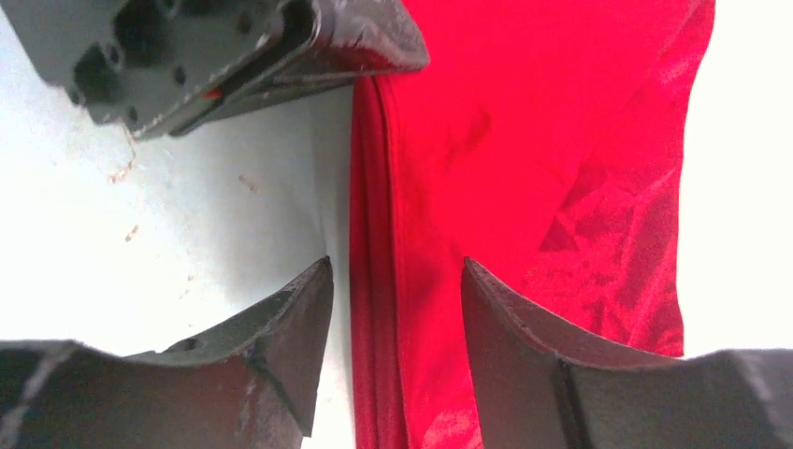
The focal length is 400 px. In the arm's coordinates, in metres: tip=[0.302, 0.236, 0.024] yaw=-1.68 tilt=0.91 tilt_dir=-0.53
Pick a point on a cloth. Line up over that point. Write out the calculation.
Cloth: pixel (519, 140)
Where the gripper would land: (383, 265)
Gap right in the picture ≈ 0.072 m
Gap up in the picture ≈ 0.052 m
Picture right, in the arm's axes = (cos(yaw), sin(yaw)) = (cos(-1.68), sin(-1.68)) = (-0.109, -0.994)
Picture up, in the arm's axes = (-sin(yaw), cos(yaw)) = (0.994, -0.109)
Move = gap right × picture right + gap up × picture up = 0.072 × (-0.109, -0.994) + 0.052 × (0.994, -0.109) = (0.044, -0.077) m
Target = tip + move = (0.302, 0.236) + (0.044, -0.077) = (0.346, 0.159) m
Length of the move = √(0.044² + (-0.077)²) = 0.089 m
Lined up to begin with (within 0.02 m)? 0.089 ≥ 0.02, so no
